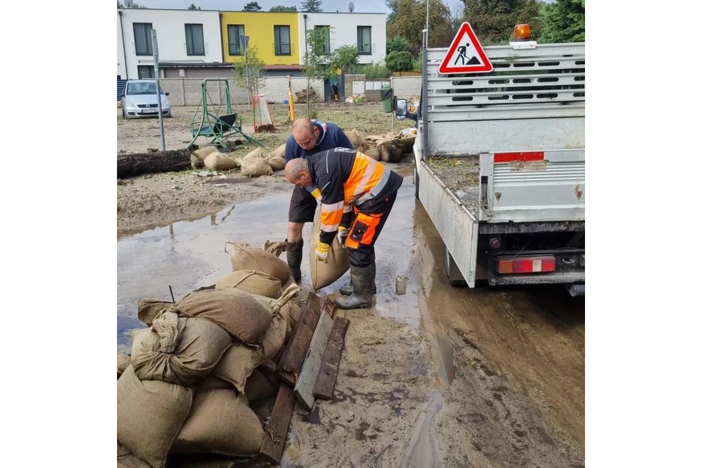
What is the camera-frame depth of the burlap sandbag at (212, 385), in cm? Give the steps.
Edge pixels: (195, 391), (234, 387)
True span across the view ≈ 20.6 cm
Span in pixels = sqrt((234 - 195)^2 + (391 - 387)^2) = 39 px
Focal length ≈ 570 px
Depth = focal length * true span / span in pixels = 570 * 20.6 / 39 = 301.1 cm
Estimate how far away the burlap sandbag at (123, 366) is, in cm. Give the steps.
Edge pixels: (119, 353), (119, 378)
True span across the view ≈ 14.3 cm
Span in pixels = 378 - 353 = 25 px
Depth = focal length * true span / span in pixels = 570 * 14.3 / 25 = 326.0 cm
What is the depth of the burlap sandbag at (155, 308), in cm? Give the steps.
Edge pixels: (137, 304), (174, 304)
True span across the view ≈ 22.7 cm
Span in pixels = 174 - 137 = 37 px
Depth = focal length * true span / span in pixels = 570 * 22.7 / 37 = 349.7 cm
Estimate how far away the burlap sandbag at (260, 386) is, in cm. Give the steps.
Edge pixels: (261, 367), (261, 401)
True span across the view ≈ 20.5 cm
Span in pixels = 401 - 367 = 34 px
Depth = focal length * true span / span in pixels = 570 * 20.5 / 34 = 343.7 cm
